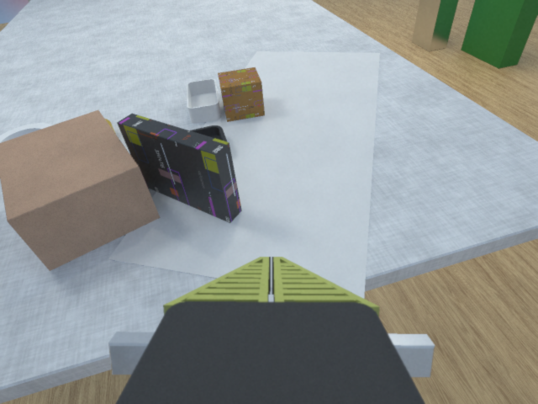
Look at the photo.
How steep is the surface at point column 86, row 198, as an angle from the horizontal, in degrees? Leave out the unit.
90
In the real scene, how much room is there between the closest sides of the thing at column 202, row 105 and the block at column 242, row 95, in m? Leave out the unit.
0.007
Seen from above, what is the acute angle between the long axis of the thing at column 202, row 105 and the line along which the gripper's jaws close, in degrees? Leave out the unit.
80
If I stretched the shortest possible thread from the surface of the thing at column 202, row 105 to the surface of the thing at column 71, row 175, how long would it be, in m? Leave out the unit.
0.148
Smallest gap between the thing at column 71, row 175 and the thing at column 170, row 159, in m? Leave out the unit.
0.006
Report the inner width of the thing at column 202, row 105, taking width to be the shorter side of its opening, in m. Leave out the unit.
0.055
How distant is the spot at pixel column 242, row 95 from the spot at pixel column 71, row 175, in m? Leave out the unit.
0.327
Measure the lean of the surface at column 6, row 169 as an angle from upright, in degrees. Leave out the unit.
90
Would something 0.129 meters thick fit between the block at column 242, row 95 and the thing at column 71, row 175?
Yes.
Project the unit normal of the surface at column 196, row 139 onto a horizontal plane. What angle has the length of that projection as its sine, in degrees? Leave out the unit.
0
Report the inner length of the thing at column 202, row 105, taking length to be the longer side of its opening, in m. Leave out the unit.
0.115
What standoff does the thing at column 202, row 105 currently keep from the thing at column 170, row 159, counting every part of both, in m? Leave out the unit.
0.162
